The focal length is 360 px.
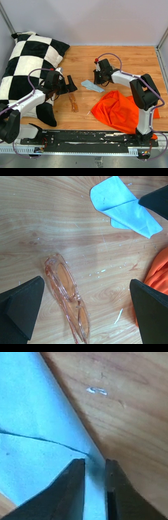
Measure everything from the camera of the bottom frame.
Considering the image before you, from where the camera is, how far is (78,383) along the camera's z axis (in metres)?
0.154

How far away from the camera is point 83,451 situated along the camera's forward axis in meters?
0.158

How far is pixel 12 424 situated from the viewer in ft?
0.558

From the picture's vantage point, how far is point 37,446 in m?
0.167

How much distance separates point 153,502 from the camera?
6.19 inches

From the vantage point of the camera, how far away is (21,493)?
0.588ft

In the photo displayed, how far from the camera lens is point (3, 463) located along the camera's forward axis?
0.583 feet

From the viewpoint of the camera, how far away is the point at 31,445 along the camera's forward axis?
16.8 centimetres

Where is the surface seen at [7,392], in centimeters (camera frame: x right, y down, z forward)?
(-3.5, -2.0, 16.7)

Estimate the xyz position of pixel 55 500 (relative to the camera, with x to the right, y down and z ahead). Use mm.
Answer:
(-7, 17, 98)

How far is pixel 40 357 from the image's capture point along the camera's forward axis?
0.511 feet
